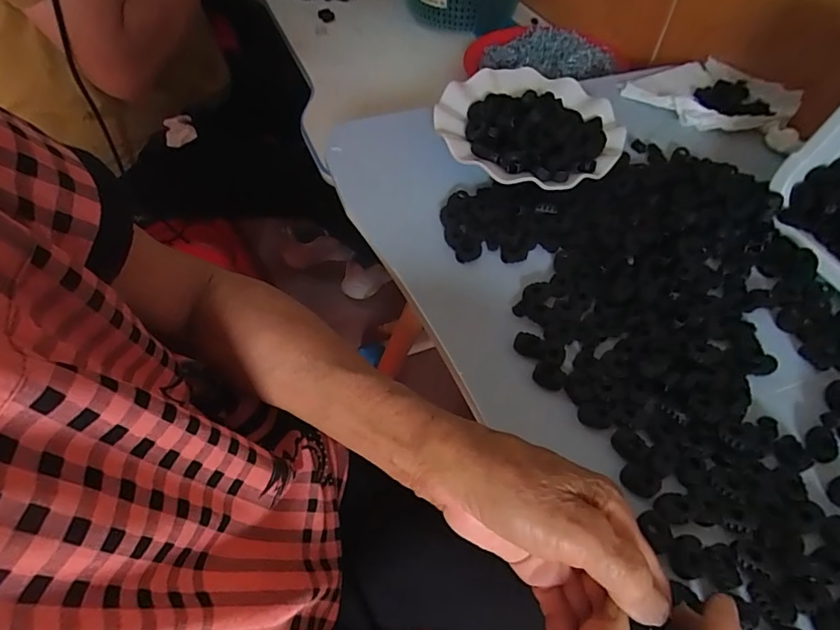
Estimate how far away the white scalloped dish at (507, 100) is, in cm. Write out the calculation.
Endpoints: (433, 115), (625, 140)
Real size ≈ 18.9 cm
Size in pixels = √((625 − 433)² + (140 − 115)²) = 194 px
Focal length ≈ 480 px
Distance = focal length × real size ÷ size in pixels = 480 × 18.9 ÷ 194 = 46.8 cm
